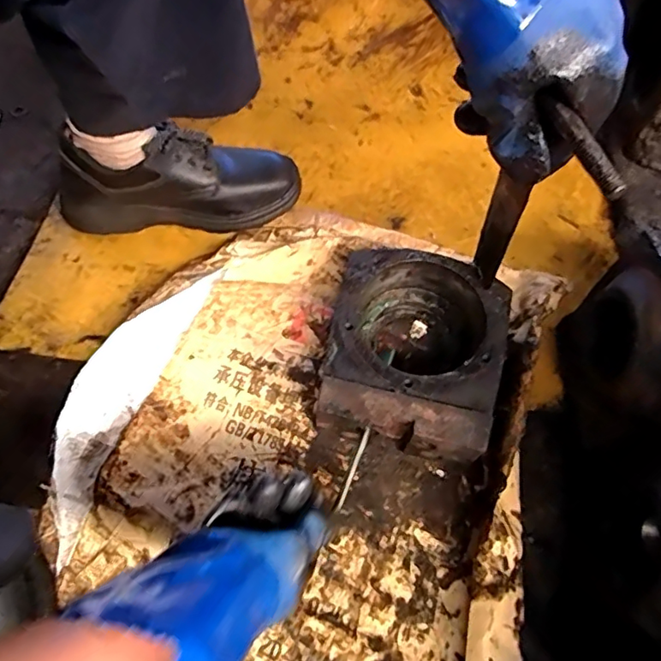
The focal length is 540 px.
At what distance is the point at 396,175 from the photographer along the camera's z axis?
26.86 inches

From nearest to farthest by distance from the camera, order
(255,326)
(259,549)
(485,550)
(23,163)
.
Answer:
(259,549) < (485,550) < (255,326) < (23,163)

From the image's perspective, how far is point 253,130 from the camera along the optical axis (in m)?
0.746

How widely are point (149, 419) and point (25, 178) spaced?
0.384m

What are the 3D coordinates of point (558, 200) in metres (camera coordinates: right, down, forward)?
(0.278, -0.158, 0.660)

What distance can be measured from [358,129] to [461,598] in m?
0.571

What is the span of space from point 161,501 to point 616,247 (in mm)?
562

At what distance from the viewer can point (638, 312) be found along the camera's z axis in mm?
416

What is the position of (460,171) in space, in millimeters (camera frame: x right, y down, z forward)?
(161, -197, 674)

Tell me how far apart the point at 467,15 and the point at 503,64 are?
3.0 centimetres

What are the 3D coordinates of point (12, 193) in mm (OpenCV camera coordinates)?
(-391, -168, 667)

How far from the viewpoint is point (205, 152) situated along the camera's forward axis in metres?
0.600

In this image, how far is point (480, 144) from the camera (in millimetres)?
683

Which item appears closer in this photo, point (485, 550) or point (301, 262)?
point (485, 550)

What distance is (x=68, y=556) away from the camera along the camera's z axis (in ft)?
1.578

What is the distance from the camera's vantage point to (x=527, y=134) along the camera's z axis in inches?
12.48

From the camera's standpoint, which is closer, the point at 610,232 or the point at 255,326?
the point at 255,326

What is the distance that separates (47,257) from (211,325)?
21.7 cm

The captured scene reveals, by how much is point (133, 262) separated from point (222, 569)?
0.394 metres

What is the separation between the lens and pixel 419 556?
478 mm

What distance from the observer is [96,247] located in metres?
0.623

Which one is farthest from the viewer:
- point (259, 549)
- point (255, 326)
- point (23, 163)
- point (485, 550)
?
point (23, 163)

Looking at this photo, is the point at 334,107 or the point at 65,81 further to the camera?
the point at 334,107
